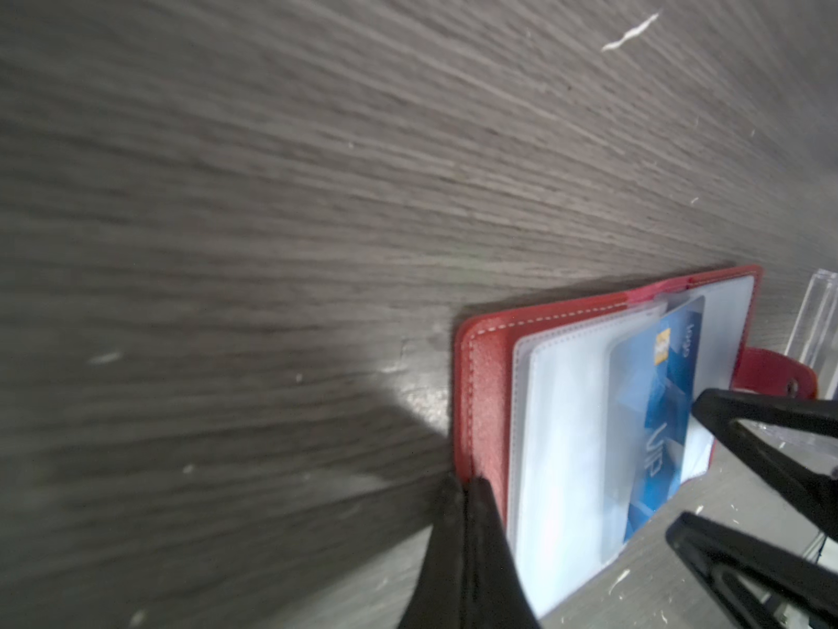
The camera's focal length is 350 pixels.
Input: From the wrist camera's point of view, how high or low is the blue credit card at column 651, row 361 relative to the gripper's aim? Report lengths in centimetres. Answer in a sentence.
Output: Moving 2.0 cm up aligns it.
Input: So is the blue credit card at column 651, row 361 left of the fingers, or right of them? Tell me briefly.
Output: Right, no doubt.
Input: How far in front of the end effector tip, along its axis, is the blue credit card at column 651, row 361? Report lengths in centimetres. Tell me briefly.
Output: Roughly 3.5 cm.
